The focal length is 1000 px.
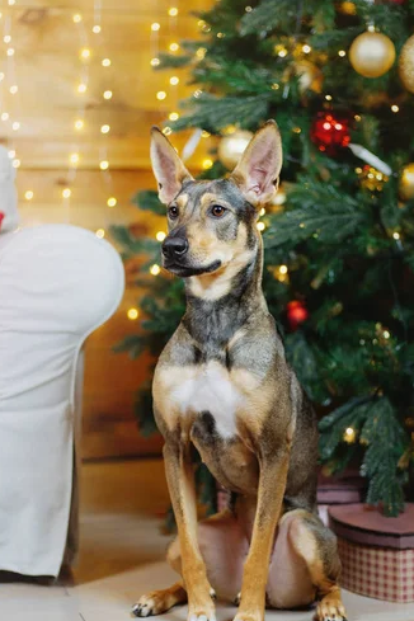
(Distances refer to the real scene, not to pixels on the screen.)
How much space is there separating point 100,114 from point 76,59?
0.71 feet

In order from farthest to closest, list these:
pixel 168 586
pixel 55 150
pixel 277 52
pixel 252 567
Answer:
1. pixel 55 150
2. pixel 277 52
3. pixel 168 586
4. pixel 252 567

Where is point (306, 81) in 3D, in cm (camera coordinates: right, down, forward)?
(27, -61, 269)

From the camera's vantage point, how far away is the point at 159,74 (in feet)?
12.2

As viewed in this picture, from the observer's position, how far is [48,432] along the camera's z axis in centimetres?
241

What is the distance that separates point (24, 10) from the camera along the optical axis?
3563 mm

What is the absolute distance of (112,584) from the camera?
2.46 meters

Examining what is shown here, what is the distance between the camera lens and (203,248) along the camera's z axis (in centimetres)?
201

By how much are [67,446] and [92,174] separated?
1478 mm

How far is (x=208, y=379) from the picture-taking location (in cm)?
207

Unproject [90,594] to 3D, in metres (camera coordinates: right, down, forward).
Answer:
(-0.27, 0.67, 2.37)

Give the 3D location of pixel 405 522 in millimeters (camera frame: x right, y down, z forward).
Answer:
(478, 511, 2420)

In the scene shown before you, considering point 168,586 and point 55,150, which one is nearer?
point 168,586

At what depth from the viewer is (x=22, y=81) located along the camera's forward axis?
3.57 metres

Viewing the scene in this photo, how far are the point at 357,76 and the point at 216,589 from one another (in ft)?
4.40

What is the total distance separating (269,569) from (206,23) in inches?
65.4

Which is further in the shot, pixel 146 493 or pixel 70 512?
pixel 146 493

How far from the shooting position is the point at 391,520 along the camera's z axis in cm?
244

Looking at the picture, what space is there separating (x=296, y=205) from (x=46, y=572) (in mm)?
1104

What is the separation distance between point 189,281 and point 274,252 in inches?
24.3

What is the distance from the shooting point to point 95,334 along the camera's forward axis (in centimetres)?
369

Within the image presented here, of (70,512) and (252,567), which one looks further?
(70,512)

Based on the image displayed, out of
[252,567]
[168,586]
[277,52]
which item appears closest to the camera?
[252,567]
